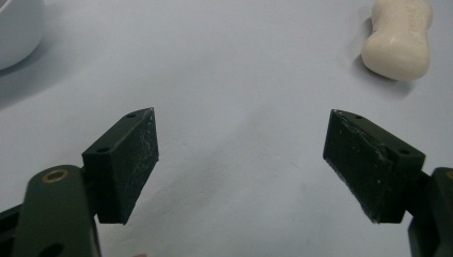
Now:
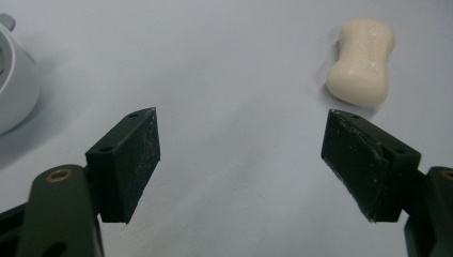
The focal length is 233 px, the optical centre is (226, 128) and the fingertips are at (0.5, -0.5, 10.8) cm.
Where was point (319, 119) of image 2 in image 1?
[350, 95]
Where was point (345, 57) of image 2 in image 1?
[383, 27]
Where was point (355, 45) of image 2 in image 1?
[394, 16]
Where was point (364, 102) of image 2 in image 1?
[403, 75]
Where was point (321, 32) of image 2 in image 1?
[350, 10]
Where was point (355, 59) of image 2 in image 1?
[396, 29]
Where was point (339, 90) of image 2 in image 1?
[375, 63]
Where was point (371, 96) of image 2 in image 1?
[411, 69]
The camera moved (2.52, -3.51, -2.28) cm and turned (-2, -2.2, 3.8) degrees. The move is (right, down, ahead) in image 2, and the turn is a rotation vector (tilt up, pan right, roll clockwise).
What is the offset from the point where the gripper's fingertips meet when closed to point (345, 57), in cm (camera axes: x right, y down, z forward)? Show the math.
Match in image 1: (383, 27)
Lens distortion: small
Without the rotation = (383, 27) rotated by (2, 2.2, -3.8) degrees = (391, 3)
Shift in y = 3 - 57 = -54 px
Pixels from centre = 3 - 128 = -125 px
Depth = (focal length * move down - pixels from centre * move ahead) / shift = (233 * (-3.51) - (-125) * (-2.28)) / (-54) = (-817.83 - 285) / (-54) = -1102.83 / (-54) = 20.4 cm
Right of the camera = (x - centre x) * depth / focal length = (345 - 226) * 20.4 / 233 = 10.4 cm
Down from the camera = (y - centre y) * depth / focal length = (57 - 128) * 20.4 / 233 = -6.2 cm
Offset = (right, down, depth) - fingertips = (10.4, -6.2, 20.4) - (0.5, -0.5, 10.8) = (9.9, -5.7, 9.6) cm
Would the fingertips close on that exact spot? no
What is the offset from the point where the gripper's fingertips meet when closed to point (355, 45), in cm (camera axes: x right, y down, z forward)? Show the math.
Match in image 1: (394, 16)
Lens distortion: small
Without the rotation = (394, 16) rotated by (2, 2.2, -3.8) degrees = (403, -9)
Shift in y = -9 - 45 = -54 px
Pixels from centre = -9 - 128 = -137 px
Depth = (focal length * move down - pixels from centre * move ahead) / shift = (233 * (-3.51) - (-137) * (-2.28)) / (-54) = (-817.83 - 312.36) / (-54) = -1130.19 / (-54) = 20.9 cm
Right of the camera = (x - centre x) * depth / focal length = (355 - 226) * 20.9 / 233 = 11.6 cm
Down from the camera = (y - centre y) * depth / focal length = (45 - 128) * 20.9 / 233 = -7.4 cm
Offset = (right, down, depth) - fingertips = (11.6, -7.4, 20.9) - (0.5, -0.5, 10.8) = (11.1, -6.9, 10.1) cm
Would the fingertips close on that exact spot? no
